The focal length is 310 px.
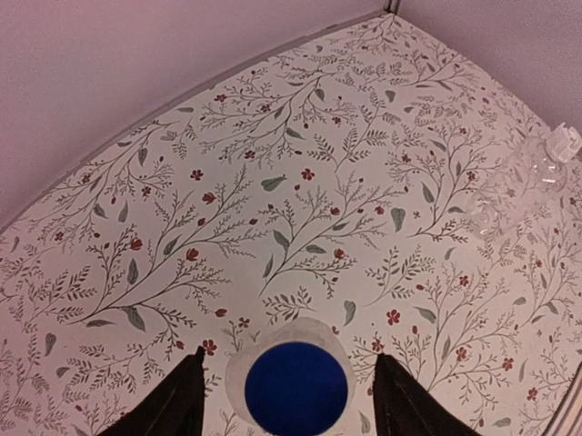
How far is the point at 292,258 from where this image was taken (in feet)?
1.117

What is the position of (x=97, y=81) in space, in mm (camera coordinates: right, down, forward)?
(-260, -182, 344)

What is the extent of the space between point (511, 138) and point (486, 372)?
1.295 feet

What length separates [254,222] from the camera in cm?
35.9

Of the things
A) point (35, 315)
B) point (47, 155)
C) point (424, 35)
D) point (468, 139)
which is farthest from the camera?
point (424, 35)

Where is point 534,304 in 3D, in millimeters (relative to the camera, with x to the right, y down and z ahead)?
(327, 121, 310)

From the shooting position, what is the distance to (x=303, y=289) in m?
0.324

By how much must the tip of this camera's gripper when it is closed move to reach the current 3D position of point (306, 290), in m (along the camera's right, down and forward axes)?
(0.019, 0.030, 0.230)

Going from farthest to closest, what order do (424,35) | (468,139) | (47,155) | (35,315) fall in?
(424,35) > (468,139) > (47,155) > (35,315)

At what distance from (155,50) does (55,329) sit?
39.7 cm

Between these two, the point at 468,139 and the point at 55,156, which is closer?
the point at 55,156

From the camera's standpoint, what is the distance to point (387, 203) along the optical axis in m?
0.373

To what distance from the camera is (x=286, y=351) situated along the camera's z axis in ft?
0.267

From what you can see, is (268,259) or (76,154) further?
(76,154)

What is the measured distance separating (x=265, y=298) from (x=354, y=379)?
0.126 m

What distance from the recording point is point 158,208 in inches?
14.37

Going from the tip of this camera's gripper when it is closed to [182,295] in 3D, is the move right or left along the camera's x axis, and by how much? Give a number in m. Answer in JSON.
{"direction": "left", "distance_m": 0.115}

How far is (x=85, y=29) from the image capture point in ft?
0.912

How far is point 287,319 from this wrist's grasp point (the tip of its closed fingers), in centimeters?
22.3

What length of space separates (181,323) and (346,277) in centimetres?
18.6

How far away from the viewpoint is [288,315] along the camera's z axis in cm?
31.2

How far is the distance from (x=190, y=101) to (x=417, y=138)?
353 mm

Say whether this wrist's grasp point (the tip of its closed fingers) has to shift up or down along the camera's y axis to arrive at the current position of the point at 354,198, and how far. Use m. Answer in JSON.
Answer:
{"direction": "up", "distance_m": 0.071}

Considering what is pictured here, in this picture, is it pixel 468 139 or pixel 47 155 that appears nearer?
pixel 47 155

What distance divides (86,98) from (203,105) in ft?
0.584

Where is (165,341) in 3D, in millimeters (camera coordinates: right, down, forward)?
(-130, 136, 294)

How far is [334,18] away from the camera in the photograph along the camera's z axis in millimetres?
569
